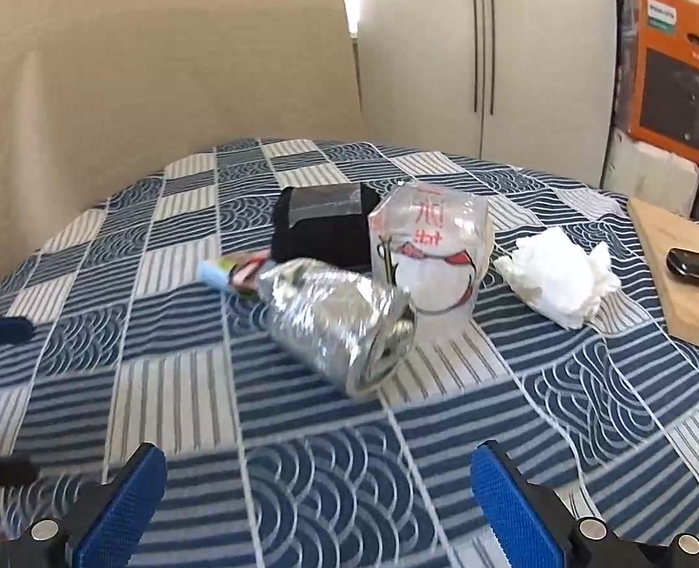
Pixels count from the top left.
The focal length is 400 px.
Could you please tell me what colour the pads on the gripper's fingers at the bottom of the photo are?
Blue
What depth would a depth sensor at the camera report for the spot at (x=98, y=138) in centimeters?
43 centimetres
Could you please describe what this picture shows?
A gripper's view of a table with a patterned cloth, holding a crushed metallic can, a clear plastic cup with red markings, a black bundle, a crumpled white tissue and a few other items.
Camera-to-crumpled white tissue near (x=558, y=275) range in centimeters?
22 centimetres
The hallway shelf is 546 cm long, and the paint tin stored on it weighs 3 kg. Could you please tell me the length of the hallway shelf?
546 cm
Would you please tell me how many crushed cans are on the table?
One
